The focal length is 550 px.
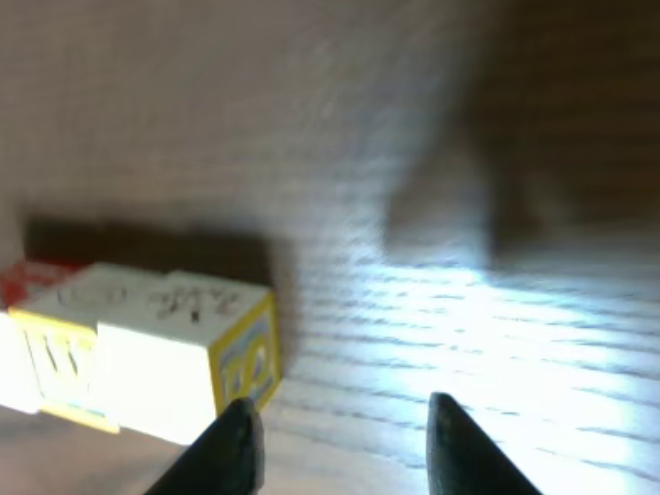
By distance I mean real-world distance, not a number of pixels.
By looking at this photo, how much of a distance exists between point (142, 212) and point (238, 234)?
3.0 centimetres

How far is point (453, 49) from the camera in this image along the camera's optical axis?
101 millimetres

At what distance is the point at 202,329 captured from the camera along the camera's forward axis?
12.3 centimetres

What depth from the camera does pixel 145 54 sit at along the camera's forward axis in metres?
0.127

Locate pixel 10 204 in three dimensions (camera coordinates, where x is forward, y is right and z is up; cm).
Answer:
(16.6, -9.7, 1.3)

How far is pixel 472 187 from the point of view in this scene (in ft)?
0.356

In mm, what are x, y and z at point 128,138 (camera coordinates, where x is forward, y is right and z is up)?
(139, -51, 28)

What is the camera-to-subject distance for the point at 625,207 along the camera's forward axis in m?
0.099

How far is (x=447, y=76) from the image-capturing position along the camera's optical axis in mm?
103

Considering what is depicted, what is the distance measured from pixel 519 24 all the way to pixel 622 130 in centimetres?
2.6

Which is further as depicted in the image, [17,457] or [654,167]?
[17,457]

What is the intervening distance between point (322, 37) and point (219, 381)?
0.252ft

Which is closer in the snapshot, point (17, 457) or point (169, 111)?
point (169, 111)

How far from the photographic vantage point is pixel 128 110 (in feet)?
0.444

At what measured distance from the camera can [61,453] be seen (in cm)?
20.8

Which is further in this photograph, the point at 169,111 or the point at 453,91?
the point at 169,111

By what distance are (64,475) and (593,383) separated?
0.643ft

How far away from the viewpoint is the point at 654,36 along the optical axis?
8.8 centimetres

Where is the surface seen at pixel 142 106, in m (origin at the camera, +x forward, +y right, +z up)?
(0.133, -0.046, 0.034)

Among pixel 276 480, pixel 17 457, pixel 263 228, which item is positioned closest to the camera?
pixel 263 228

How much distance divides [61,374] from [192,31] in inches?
3.56

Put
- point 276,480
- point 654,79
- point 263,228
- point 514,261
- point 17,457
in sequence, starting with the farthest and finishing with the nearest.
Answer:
point 17,457, point 276,480, point 263,228, point 514,261, point 654,79

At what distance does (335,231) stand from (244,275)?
30 millimetres
